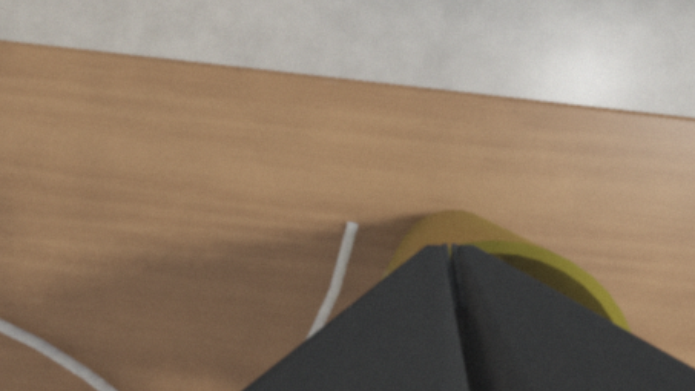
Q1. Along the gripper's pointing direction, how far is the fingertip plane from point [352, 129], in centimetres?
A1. Approx. 12.9 centimetres

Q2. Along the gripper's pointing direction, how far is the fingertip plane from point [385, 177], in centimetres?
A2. Approx. 12.2 centimetres

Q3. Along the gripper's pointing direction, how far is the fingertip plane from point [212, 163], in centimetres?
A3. Approx. 12.5 centimetres

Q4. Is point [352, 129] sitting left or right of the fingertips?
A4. Left

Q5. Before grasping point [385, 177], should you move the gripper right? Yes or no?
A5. No

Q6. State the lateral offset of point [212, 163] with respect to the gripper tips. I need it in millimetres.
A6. Left 94 millimetres

